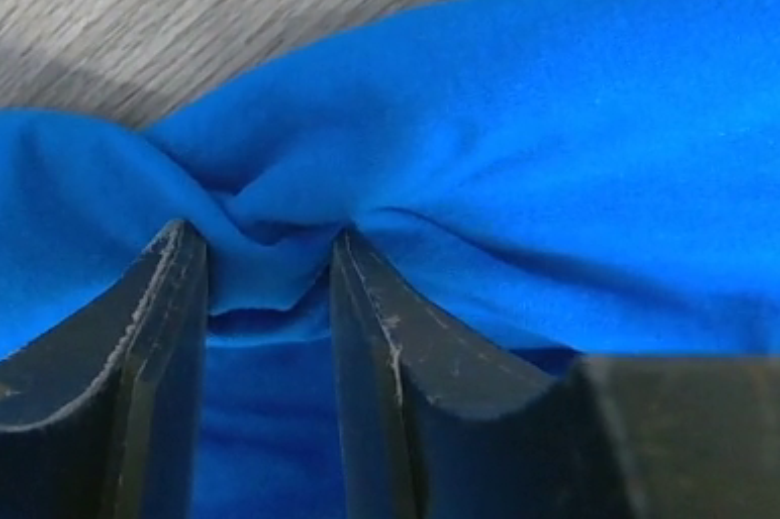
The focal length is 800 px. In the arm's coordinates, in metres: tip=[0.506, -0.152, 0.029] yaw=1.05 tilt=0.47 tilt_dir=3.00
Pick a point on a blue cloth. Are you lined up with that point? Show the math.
Blue cloth: at (657, 148)
Going straight down, the gripper lands at: (267, 241)
Offset right in the image ≈ 0.063 m
Offset up in the image ≈ 0.027 m
Image right, in the arm's axes = (cos(yaw), sin(yaw)) = (cos(1.05), sin(1.05)) = (0.498, 0.867)
Image up, in the arm's axes = (-sin(yaw), cos(yaw)) = (-0.867, 0.498)
Move = offset right × image right + offset up × image up = 0.063 × (0.498, 0.867) + 0.027 × (-0.867, 0.498) = (0.008, 0.068) m
Target = tip + move = (0.506, -0.152) + (0.008, 0.068) = (0.514, -0.084) m
Length of the move = √(0.008² + 0.068²) = 0.068 m
Lined up (within 0.02 m)? 0.068 ≥ 0.02, so no
